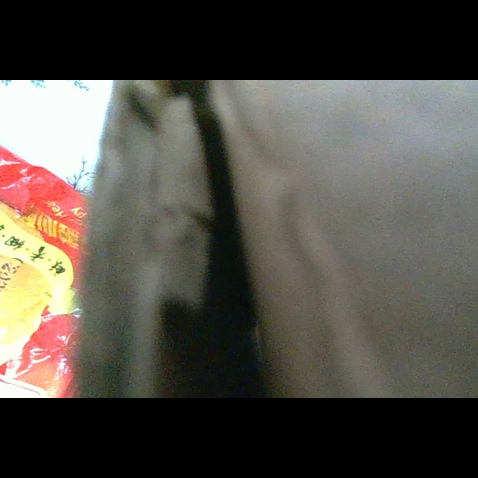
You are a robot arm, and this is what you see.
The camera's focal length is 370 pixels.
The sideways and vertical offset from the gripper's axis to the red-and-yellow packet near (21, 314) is 0.083 m to the left and 0.008 m up.
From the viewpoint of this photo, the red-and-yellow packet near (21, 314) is 0.111 m away.
